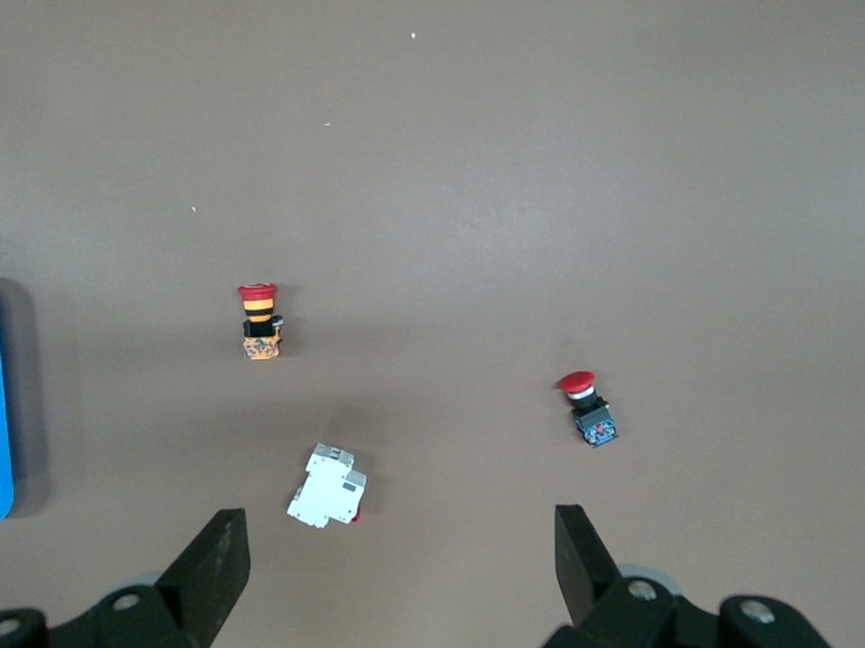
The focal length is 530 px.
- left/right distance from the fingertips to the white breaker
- left 96 millimetres
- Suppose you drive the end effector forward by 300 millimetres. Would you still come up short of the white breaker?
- yes
